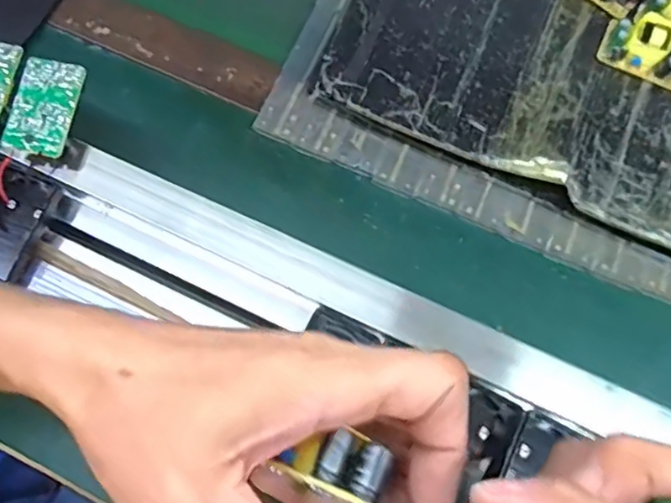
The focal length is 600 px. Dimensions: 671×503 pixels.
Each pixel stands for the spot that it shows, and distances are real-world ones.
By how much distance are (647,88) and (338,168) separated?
227 millimetres

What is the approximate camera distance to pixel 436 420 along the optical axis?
0.203 m

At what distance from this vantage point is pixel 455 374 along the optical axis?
205mm

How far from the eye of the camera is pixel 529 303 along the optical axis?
18.17 inches

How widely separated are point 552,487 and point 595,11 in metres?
0.406

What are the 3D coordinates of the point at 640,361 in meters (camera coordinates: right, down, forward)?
(0.216, 0.077, 0.462)

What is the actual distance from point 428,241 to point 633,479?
27.6 centimetres

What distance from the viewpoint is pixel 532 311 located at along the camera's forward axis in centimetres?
46.3

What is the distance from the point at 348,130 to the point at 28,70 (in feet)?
0.753

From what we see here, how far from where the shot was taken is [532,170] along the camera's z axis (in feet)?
1.397

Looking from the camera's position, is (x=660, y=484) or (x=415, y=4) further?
(x=415, y=4)

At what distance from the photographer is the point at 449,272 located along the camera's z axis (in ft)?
1.510

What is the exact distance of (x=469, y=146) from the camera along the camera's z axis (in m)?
0.430

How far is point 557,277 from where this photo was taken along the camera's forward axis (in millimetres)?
453

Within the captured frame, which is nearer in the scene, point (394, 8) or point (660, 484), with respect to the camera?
point (660, 484)

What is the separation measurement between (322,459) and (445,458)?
0.039 m

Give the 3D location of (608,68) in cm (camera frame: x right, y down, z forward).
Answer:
(19.7, -13.5, 45.5)

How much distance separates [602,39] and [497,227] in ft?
0.524

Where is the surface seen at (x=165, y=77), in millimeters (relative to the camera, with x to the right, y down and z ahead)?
(-138, -141, 469)

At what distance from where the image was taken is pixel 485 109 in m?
0.439

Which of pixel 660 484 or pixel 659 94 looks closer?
pixel 660 484
